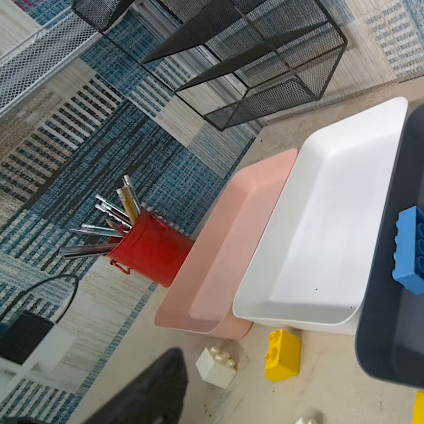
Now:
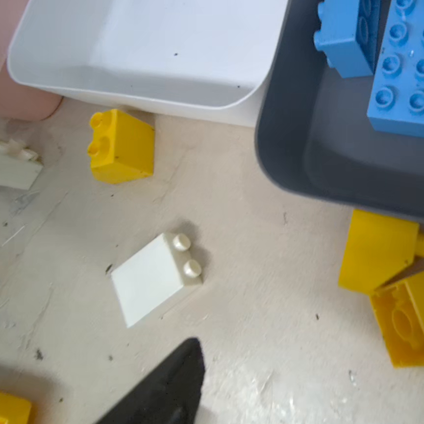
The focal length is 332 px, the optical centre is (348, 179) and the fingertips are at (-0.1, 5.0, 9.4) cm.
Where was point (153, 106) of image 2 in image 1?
[301, 325]
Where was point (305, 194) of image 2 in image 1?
[383, 381]
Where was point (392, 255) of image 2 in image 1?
out of view
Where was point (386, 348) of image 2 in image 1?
out of view
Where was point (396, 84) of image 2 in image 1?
out of view
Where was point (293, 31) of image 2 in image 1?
[378, 270]
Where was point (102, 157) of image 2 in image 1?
[272, 361]
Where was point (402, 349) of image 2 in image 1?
out of view
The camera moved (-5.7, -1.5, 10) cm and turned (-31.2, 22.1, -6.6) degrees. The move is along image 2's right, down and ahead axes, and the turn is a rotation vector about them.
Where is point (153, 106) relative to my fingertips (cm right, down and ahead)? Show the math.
Same point in image 1: (301, 325)
Lens distortion: small, but non-square pixels can throw off triangulation
Depth by eye ≈ 18.6 cm
Right of the camera ≈ -11.0 cm
Down from the camera ≈ -3.9 cm
From the fingertips = (right, down, depth) − fingertips = (-11.0, -3.9, 18.6) − (-0.1, 5.0, 9.4) = (-10.9, -8.9, 9.2) cm
Between the fingers? no
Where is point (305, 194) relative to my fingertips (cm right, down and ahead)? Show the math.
Same point in image 1: (383, 381)
Lens distortion: small
Corrected for the turn = (383, 381) rotated by (31.2, -22.1, 6.6) degrees = (243, 177)
Disparity in x = 243 − 305 = -62 px
Pixels from centre = 243 − 348 = -105 px
Depth = (focal length × move right − pixels from centre × move ahead) ÷ disparity = (332 × (-5.7) − (-105) × 10) ÷ (-62) = (-1892.4 − (-1050)) ÷ (-62) = -842.4 ÷ (-62) = 13.6 cm
Right of the camera = (x − centre x) × depth ÷ focal length = (305 − 348) × 13.6 ÷ 332 = -1.8 cm
Down from the camera = (y − centre y) × depth ÷ focal length = (194 − 179) × 13.6 ÷ 332 = 0.6 cm
From the fingertips = (right, down, depth) − fingertips = (-1.8, 0.6, 13.6) − (-0.1, 5.0, 9.4) = (-1.7, -4.4, 4.2) cm
Between the fingers? no
